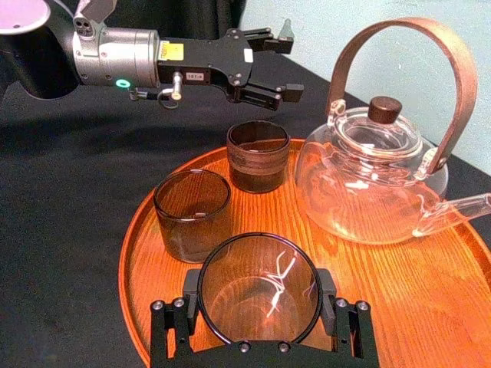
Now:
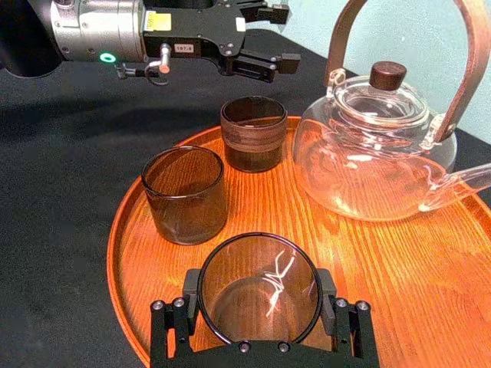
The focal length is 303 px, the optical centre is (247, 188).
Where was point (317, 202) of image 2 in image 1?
[317, 224]
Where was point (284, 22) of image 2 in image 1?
[288, 52]
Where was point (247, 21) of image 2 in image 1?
[254, 51]
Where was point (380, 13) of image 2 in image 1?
[379, 42]
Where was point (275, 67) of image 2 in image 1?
[280, 97]
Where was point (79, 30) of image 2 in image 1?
[98, 58]
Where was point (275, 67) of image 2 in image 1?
[279, 96]
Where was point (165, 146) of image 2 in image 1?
[172, 165]
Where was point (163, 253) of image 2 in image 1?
[171, 270]
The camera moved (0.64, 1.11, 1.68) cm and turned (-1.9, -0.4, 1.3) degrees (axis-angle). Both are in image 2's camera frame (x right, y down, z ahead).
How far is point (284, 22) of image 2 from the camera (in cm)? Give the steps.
Match in image 1: (288, 52)
Lens distortion: small
With the camera's turn undone = (288, 52) rotated by (1.9, 0.4, -1.3) degrees = (288, 39)
Shift in y = 39 - 22 = 17 px
Pixels from centre = 39 - 188 = -149 px
Depth = (focal length * move down - pixels from centre * move ahead) / shift = (303 * 1.11 - (-149) * 1.68) / 17 = (336.33 - (-250.32)) / 17 = 586.65 / 17 = 34.5 cm
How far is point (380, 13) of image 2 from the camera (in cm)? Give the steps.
Match in image 1: (379, 42)
Lens distortion: small
With the camera's turn undone = (379, 42) rotated by (1.9, 0.4, -1.3) degrees = (380, 26)
Shift in y = 26 - 13 = 13 px
Pixels from centre = 26 - 188 = -162 px
Depth = (focal length * move down - pixels from centre * move ahead) / shift = (303 * 1.11 - (-162) * 1.68) / 13 = (336.33 - (-272.16)) / 13 = 608.49 / 13 = 46.8 cm
